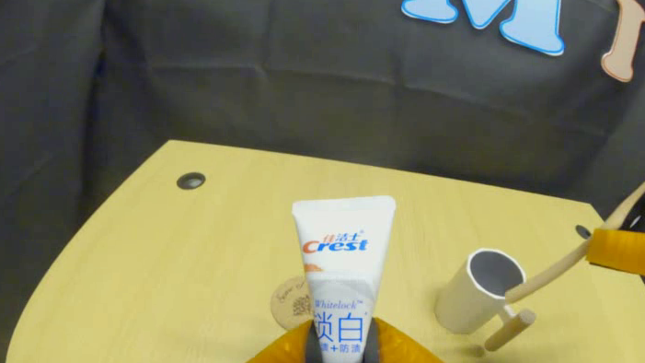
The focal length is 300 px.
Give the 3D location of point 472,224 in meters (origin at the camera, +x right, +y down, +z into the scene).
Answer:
(0.315, 0.100, 0.557)

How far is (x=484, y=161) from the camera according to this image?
0.779 metres

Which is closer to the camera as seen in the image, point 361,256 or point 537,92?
point 361,256

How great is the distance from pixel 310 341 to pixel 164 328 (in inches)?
12.00

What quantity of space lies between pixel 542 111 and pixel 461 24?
360 mm

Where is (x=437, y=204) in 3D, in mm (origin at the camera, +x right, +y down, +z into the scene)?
(253, 55, 612)

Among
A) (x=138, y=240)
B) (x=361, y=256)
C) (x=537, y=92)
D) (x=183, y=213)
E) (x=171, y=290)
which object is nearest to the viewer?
(x=361, y=256)

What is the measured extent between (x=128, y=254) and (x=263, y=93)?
0.566 m

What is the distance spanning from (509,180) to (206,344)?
3.024 feet

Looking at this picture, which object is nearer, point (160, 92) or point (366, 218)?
point (366, 218)

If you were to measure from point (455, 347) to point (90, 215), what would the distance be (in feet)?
3.973

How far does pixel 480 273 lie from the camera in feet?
1.088

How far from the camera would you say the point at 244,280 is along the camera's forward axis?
39.7 cm

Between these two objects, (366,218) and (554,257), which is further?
(554,257)

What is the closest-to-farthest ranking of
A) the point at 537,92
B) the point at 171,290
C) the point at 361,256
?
the point at 361,256, the point at 171,290, the point at 537,92

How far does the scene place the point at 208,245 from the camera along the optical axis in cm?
44.7

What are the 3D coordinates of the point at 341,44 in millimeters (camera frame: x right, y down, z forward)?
(42, -392, 671)

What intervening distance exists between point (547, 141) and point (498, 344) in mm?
740

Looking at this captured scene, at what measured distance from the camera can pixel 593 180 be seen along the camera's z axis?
72.5 centimetres

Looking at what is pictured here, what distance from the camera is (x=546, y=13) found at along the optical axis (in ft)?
1.534

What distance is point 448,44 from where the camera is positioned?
24.56 inches

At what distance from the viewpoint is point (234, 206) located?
54.0cm

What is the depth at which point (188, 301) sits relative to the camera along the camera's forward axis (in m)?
0.345
